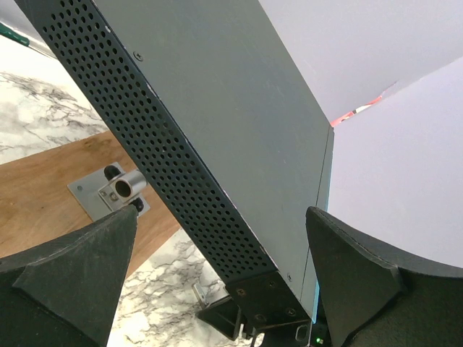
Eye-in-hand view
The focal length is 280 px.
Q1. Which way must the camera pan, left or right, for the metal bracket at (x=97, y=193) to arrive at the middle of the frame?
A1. left

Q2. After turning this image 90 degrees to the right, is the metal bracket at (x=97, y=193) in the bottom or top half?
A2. top

